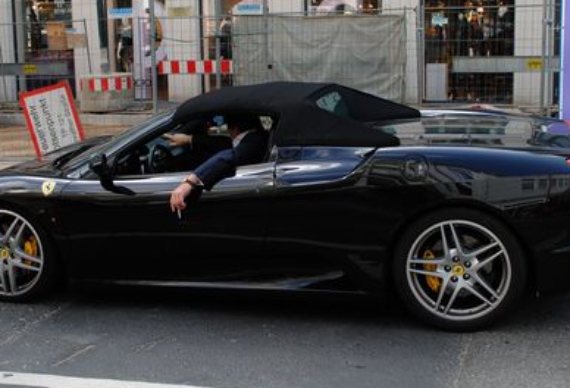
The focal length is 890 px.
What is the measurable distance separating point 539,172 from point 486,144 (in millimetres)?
381

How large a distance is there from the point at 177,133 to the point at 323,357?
5.85 feet

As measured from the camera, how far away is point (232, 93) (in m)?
5.43

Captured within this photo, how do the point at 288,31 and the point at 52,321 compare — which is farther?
the point at 288,31

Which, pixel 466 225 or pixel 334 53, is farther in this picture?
pixel 334 53

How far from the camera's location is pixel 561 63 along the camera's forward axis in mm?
10663

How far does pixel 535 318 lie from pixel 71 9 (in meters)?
11.0

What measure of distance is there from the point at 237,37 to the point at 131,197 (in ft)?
23.5

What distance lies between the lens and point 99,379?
454 centimetres

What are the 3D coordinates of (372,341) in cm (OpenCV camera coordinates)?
(48, 81, 495)

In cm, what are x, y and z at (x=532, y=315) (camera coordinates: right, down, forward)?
(146, 71, 531)

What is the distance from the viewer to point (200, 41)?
498 inches

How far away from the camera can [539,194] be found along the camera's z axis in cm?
479

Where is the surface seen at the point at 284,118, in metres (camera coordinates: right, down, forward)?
(0.00, -0.44, 5.17)

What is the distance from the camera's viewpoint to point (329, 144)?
514cm

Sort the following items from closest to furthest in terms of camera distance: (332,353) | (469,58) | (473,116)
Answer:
(332,353) → (473,116) → (469,58)

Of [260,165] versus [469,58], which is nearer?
[260,165]

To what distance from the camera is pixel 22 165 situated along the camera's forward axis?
6.10 meters

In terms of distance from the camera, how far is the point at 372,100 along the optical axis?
5.98 metres

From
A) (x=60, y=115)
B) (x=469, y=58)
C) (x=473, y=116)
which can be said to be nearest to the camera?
(x=473, y=116)

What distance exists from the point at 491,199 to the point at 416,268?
22.1 inches

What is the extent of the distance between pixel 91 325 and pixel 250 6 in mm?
8984

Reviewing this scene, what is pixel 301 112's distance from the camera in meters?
5.18
